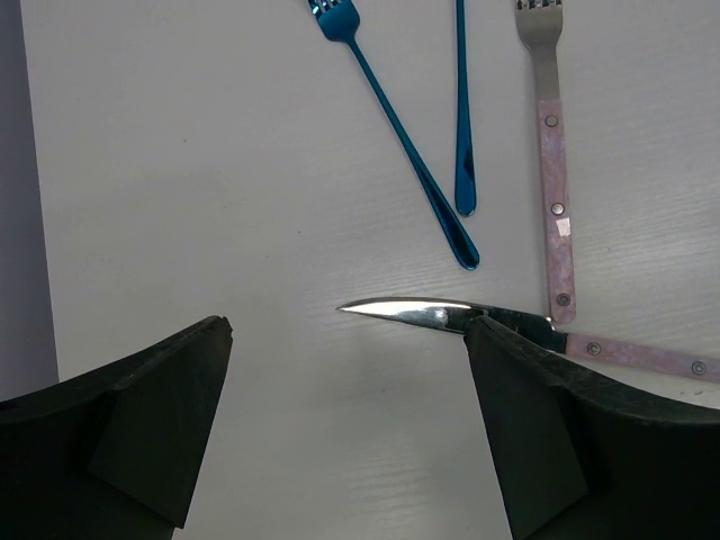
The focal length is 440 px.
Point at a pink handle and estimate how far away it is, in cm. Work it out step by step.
Location: (551, 128)
Edge pixels: (548, 101), (563, 322)
Apparent size = sqrt((563 - 548)^2 + (322 - 101)^2) = 222 px
Real size ≈ 11.6 cm
Distance from the camera = focal length * real size / apparent size = 440 * 11.6 / 222 = 23.0 cm
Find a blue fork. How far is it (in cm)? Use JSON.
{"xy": [341, 30], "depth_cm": 26.0}
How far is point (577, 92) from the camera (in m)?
0.232
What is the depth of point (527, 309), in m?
0.227
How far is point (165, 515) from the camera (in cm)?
10.4
